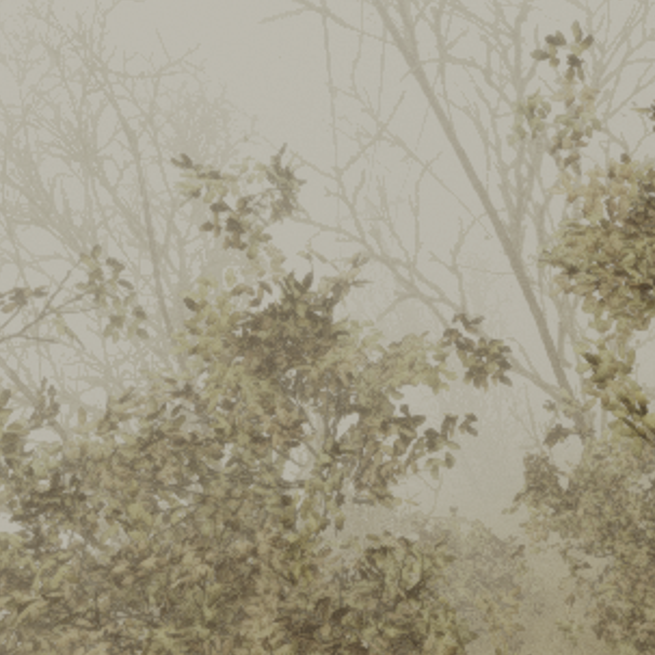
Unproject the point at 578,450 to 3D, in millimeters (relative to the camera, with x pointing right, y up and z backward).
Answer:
(9984, -4879, -26465)

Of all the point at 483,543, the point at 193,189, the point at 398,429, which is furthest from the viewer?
the point at 483,543

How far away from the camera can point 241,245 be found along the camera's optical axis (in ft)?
15.6

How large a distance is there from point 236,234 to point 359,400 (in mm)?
1803

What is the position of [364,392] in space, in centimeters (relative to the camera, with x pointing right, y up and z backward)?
(33, -54, -571)

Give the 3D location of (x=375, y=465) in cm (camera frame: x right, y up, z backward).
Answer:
(38, -104, -520)

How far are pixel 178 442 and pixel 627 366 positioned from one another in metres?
3.06

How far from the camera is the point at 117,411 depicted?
5.16m

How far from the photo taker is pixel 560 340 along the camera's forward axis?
27.4 feet

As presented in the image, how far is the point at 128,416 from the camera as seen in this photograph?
5.40 metres

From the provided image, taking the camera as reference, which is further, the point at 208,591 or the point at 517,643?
the point at 517,643

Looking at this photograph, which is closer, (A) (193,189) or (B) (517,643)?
(A) (193,189)

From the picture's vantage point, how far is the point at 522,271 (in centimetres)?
848

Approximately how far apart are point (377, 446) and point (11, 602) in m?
2.50

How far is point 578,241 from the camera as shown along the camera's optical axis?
11.6 feet

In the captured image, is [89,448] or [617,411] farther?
[89,448]

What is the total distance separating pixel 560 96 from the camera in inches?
161

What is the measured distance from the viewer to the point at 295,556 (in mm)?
4364

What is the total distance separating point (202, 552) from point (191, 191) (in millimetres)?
2478

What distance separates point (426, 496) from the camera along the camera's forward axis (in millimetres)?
26544

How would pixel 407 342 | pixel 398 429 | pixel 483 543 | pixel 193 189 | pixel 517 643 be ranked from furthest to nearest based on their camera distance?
1. pixel 483 543
2. pixel 517 643
3. pixel 407 342
4. pixel 398 429
5. pixel 193 189

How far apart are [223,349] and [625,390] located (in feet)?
9.40
